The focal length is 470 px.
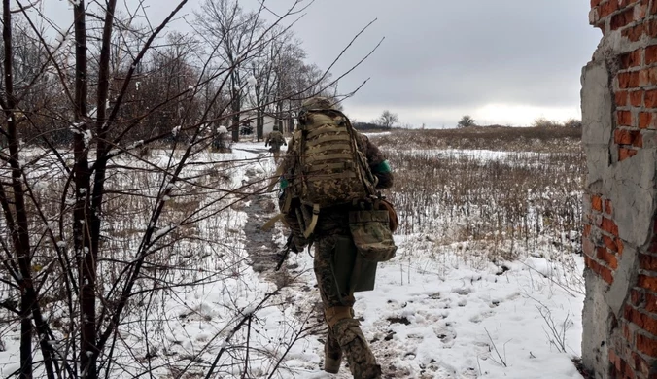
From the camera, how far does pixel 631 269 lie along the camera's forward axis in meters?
2.26

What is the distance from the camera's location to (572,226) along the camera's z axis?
7.20m

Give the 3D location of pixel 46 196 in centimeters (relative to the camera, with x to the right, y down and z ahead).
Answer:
(-139, 4, 231)

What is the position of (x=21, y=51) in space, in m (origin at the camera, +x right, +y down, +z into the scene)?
(-1.60, -0.72, 2.45)

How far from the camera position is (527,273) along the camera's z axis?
17.2ft

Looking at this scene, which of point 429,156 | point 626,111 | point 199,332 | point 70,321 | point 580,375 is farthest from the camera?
point 429,156

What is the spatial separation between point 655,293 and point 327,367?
2.15 meters

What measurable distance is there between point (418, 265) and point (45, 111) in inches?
186

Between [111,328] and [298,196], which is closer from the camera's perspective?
[111,328]

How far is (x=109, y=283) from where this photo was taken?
8.86 feet

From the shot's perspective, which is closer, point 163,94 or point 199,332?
point 163,94

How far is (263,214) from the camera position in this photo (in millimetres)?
9750

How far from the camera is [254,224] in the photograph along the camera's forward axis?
8.62 metres

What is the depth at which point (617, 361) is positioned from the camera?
8.12 ft

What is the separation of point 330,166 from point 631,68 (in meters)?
1.72

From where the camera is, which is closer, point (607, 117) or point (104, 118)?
point (104, 118)

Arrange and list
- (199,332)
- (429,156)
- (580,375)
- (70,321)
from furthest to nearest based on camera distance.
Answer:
(429,156) → (199,332) → (580,375) → (70,321)

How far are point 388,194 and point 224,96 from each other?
330 inches

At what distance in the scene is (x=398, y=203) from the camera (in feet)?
31.4

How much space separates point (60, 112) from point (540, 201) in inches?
362

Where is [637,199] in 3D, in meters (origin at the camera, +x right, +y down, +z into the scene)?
(1.43, 0.05, 2.17)

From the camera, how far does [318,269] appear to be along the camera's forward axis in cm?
324

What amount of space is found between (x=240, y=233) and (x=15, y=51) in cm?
541
